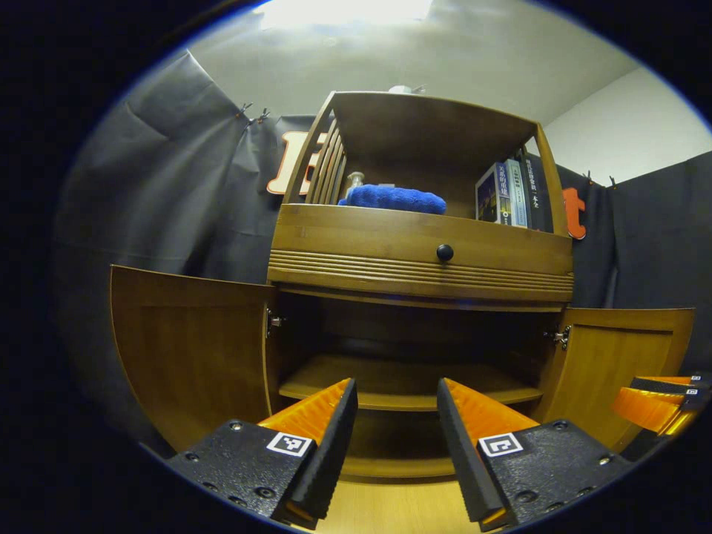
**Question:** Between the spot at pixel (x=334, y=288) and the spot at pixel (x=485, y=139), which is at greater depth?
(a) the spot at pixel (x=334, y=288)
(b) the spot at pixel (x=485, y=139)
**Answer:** b

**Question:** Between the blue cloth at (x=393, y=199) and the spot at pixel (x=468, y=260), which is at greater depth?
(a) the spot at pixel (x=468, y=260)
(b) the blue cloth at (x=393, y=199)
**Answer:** b

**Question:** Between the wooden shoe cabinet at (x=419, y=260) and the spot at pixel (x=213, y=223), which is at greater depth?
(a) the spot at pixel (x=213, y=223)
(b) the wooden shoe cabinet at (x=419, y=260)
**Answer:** a

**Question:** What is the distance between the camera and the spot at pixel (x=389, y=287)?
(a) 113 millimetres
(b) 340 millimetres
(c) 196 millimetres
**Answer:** b

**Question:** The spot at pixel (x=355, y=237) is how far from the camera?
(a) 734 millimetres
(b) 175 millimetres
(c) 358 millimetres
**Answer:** c

